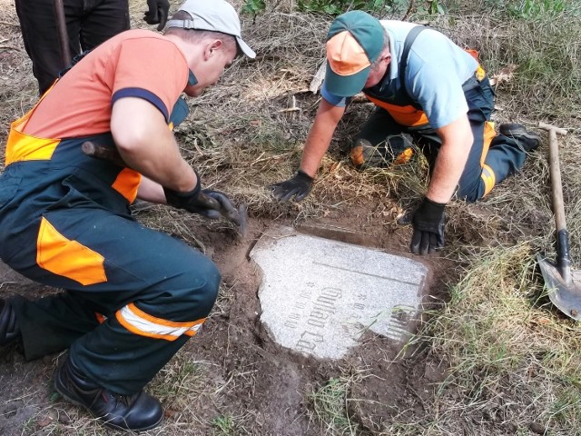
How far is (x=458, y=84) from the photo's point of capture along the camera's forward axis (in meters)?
2.66

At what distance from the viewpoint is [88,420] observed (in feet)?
6.68

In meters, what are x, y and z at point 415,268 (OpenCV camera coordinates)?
(0.67, 0.27, 2.81)

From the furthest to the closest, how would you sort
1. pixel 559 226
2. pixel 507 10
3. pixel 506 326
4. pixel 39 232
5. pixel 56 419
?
pixel 507 10, pixel 559 226, pixel 506 326, pixel 56 419, pixel 39 232

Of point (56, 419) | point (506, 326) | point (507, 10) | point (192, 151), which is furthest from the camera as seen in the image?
point (507, 10)

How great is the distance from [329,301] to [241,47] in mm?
1276

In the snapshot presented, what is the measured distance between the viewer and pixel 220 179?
3.40 metres

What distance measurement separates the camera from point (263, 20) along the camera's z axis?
4.89 m

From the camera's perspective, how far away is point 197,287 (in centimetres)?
180

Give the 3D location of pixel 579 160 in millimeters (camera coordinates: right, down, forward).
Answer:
(1980, -395, 3598)

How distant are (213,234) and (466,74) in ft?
5.65

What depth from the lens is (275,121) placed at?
396cm

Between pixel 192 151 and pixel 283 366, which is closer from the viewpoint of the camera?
pixel 283 366

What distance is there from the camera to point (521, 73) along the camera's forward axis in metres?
4.21

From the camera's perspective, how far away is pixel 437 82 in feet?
8.62

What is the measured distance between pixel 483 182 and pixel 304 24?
7.78 feet

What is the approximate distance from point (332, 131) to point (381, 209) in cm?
56

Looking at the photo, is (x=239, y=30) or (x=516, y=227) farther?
(x=516, y=227)

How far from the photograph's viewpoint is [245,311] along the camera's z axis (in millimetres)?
2586

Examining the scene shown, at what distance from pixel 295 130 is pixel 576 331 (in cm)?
226

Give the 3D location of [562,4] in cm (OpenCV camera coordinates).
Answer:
(238, -187, 461)

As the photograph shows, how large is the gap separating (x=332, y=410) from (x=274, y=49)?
3356 mm

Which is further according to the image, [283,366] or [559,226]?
[559,226]
